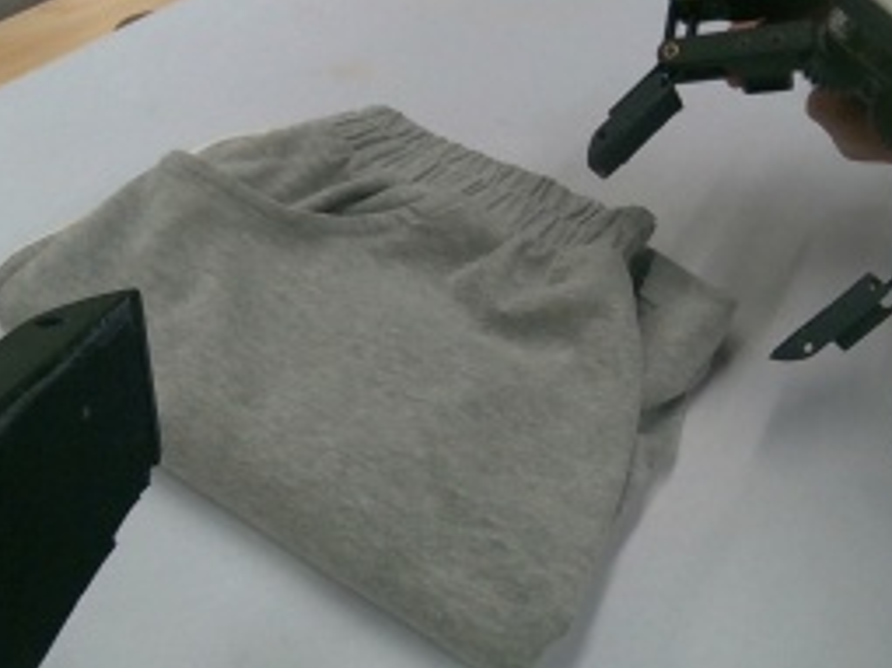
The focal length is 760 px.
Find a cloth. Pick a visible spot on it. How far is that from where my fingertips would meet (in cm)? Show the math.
Where the fingertips would meet: at (515, 317), depth ≈ 11.2 cm
Cloth: at (407, 358), depth ≈ 25.3 cm
Forward = object depth - fingertip depth = 25.3 - 11.2 = 14.1 cm
Right of the fingertips ≈ -2.3 cm
Down from the fingertips ≈ 1.6 cm
Distance = √(forward² + right² + down²) = √(14.1² + (-2.3)² + 1.6²) = 14.4 cm
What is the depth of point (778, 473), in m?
0.261
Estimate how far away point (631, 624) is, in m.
0.223
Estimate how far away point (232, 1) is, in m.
0.477
